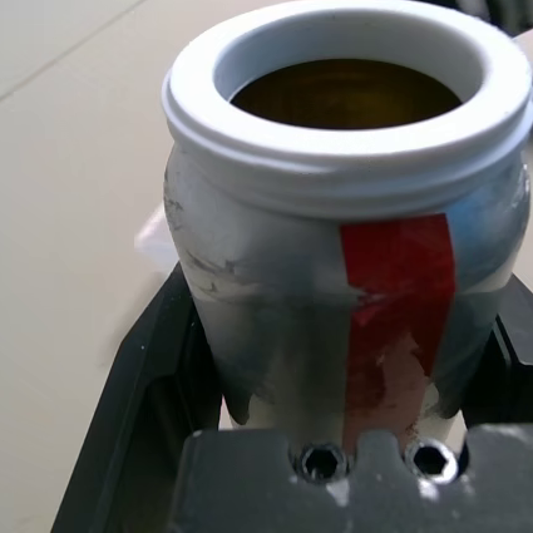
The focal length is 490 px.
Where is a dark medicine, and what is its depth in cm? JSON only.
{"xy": [337, 93], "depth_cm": 9.5}
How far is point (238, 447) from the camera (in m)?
0.066
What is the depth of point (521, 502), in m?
0.057
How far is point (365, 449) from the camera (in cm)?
6.4
